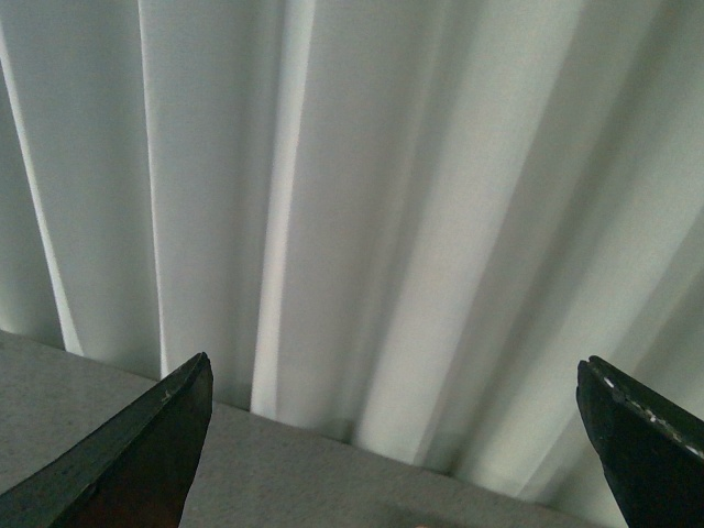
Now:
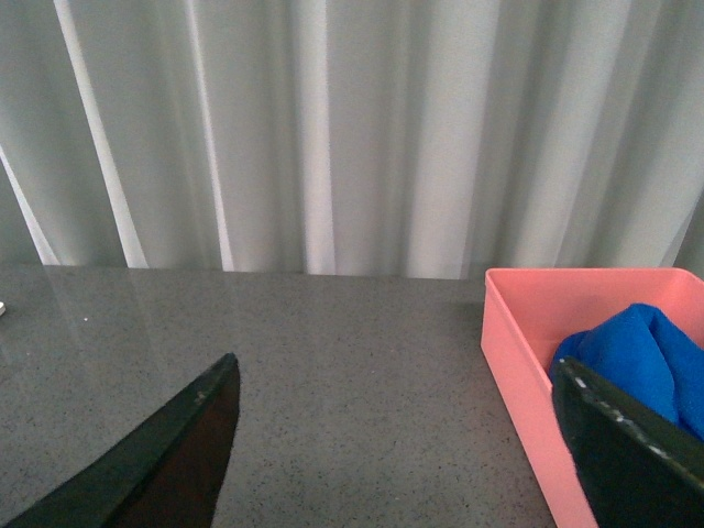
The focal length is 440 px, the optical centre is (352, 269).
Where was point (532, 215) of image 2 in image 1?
[509, 426]
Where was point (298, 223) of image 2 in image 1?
[247, 355]
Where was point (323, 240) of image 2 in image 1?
[266, 386]
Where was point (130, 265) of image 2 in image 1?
[66, 347]
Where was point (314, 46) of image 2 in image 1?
[277, 201]
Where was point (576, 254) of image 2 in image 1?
[556, 474]
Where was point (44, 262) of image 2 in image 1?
out of view
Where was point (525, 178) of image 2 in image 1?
[509, 381]
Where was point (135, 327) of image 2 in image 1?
[23, 451]
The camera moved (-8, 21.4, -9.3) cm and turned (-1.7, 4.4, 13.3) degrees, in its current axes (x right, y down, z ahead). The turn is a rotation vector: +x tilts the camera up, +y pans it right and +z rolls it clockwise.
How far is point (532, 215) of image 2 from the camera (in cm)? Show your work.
In image 1: (509, 426)
Lens distortion: small
With the camera's turn undone = (509, 426) rotated by (1.7, -4.4, -13.3) degrees = (500, 373)
Shift in y = 373 - 215 = 158 px
Pixels from centre = 373 - 269 = 104 px
Depth = (focal length · move down - pixels from centre · move ahead) / shift = (440 · 21.4 - 104 · (-9.3)) / 158 = (9416 - (-967.2)) / 158 = 10383.2 / 158 = 65.7 cm
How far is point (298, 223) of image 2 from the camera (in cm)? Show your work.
In image 1: (247, 355)
Lens distortion: small
With the camera's turn undone = (247, 355) rotated by (1.7, -4.4, -13.3) degrees = (233, 369)
Shift in y = 369 - 223 = 146 px
Pixels from centre = 369 - 269 = 100 px
Depth = (focal length · move down - pixels from centre · move ahead) / shift = (440 · 21.4 - 100 · (-9.3)) / 146 = (9416 - (-930)) / 146 = 10346 / 146 = 70.9 cm
